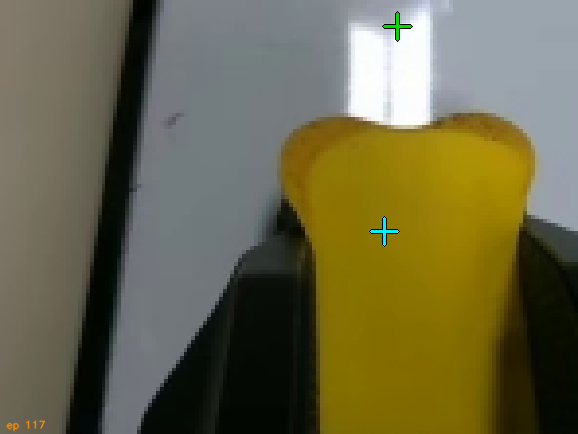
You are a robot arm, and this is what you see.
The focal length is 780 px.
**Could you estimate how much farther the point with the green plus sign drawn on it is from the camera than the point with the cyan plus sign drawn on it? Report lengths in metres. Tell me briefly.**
About 0.038 m.

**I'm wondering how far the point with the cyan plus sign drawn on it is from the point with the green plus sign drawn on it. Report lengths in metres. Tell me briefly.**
Estimated: 0.051 m.

